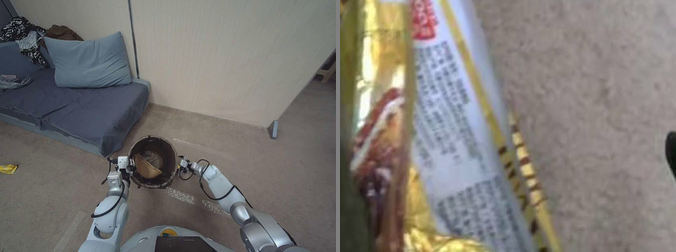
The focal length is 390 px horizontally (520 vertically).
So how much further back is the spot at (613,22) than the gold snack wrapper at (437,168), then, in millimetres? 94
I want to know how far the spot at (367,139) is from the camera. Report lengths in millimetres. 96
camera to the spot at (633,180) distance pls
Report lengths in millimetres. 185
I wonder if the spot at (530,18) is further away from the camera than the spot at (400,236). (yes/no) yes
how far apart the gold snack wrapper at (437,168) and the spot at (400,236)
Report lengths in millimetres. 28
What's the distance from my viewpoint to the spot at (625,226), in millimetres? 173
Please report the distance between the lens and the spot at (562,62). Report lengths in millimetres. 191
